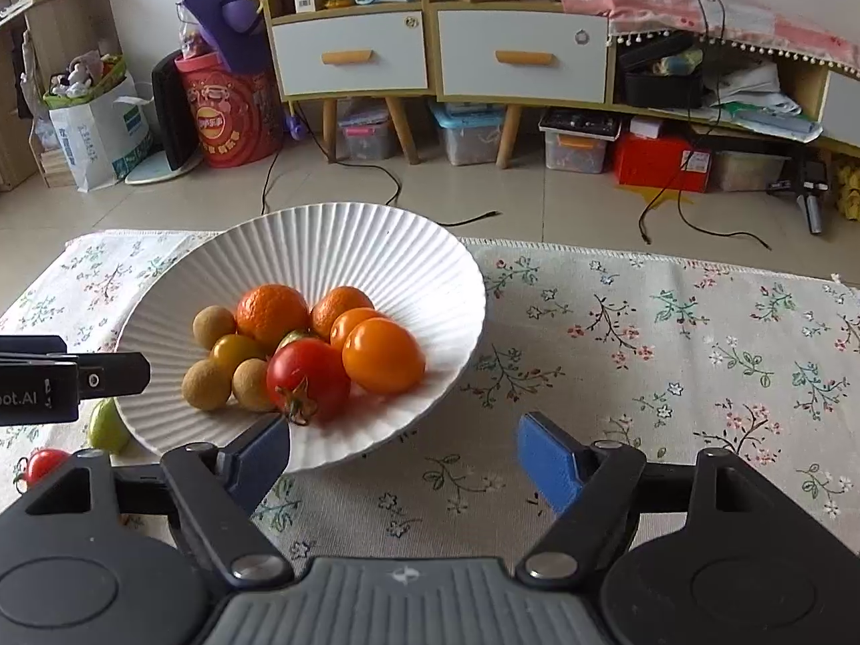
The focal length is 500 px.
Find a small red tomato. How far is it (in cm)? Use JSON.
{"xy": [309, 383], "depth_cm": 20.6}
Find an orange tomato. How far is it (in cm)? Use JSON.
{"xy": [383, 359], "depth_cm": 20.7}
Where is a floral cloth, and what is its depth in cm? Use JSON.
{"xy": [665, 357], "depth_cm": 26.2}
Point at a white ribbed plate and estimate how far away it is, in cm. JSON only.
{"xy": [413, 269], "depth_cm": 29.3}
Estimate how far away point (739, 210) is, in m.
0.94
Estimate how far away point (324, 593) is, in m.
0.05
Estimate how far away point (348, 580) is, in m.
0.05
